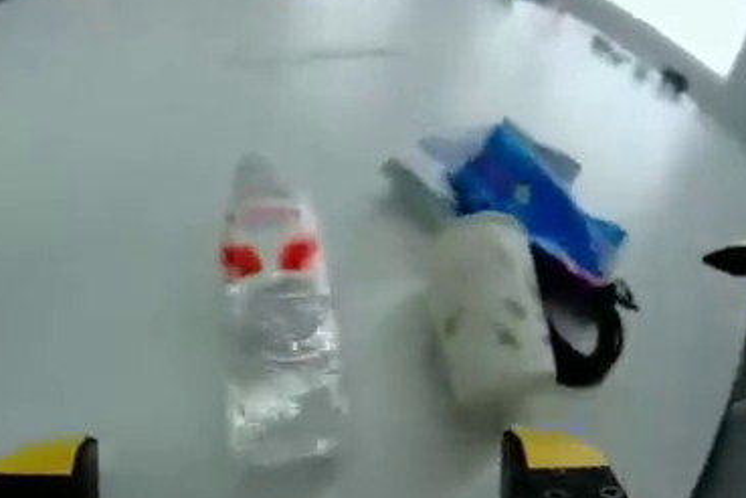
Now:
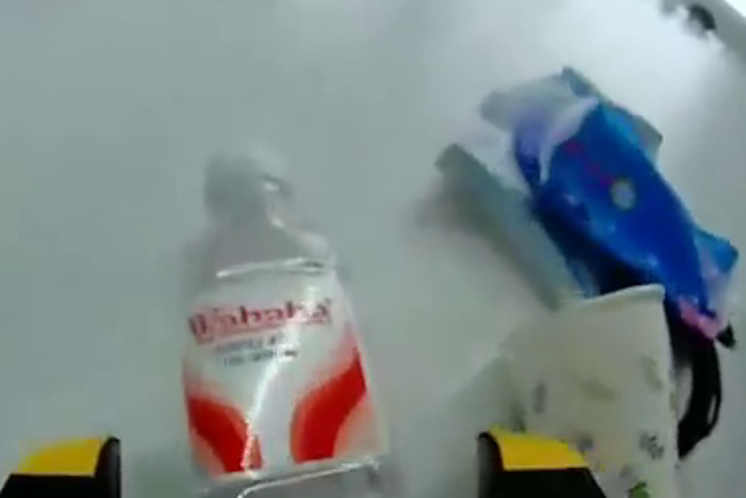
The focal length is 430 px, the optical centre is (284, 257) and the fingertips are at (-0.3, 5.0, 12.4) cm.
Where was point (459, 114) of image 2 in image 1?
[412, 151]
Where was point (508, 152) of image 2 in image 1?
[441, 174]
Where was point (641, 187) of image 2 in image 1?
[537, 189]
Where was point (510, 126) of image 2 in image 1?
[445, 157]
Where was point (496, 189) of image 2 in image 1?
[429, 196]
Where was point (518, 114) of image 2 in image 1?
[454, 150]
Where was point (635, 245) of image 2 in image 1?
[533, 230]
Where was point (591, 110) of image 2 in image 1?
[494, 134]
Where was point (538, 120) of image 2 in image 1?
[467, 151]
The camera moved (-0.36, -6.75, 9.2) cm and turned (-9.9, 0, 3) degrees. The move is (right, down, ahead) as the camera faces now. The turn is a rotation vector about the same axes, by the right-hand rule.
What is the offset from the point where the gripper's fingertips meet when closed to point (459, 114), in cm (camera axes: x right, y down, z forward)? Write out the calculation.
Same point in image 1: (412, 151)
Lens distortion: too large to triangulate
Depth ~ 24.2 cm
Right of the camera ~ 10.9 cm
Down from the camera ~ -8.9 cm
Offset = (right, down, depth) - fingertips = (10.9, -8.9, 24.2) - (-0.3, 5.0, 12.4) = (11.2, -13.9, 11.8) cm
Between the fingers? no
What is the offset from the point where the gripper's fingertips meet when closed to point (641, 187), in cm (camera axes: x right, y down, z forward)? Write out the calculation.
Same point in image 1: (537, 189)
Lens distortion: too large to triangulate
Depth ~ 16.2 cm
Right of the camera ~ 18.4 cm
Down from the camera ~ -3.6 cm
Offset = (right, down, depth) - fingertips = (18.4, -3.6, 16.2) - (-0.3, 5.0, 12.4) = (18.7, -8.6, 3.8) cm
Between the fingers? no
